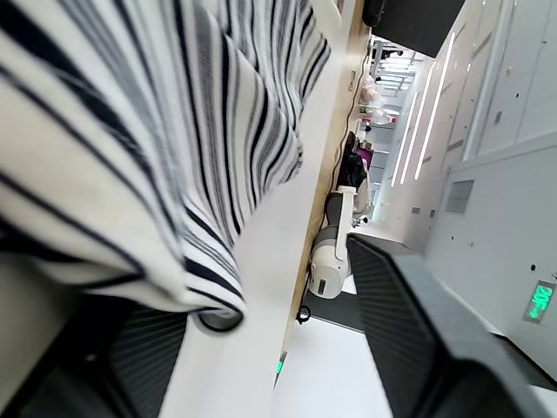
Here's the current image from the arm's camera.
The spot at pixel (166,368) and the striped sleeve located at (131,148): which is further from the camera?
The spot at pixel (166,368)

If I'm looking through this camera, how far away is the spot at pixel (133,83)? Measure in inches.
2.4 in

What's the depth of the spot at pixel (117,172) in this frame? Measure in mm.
58 mm

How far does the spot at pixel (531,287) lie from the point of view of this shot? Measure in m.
2.040 m

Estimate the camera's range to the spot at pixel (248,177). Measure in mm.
121 mm

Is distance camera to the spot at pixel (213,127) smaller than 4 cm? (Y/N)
N

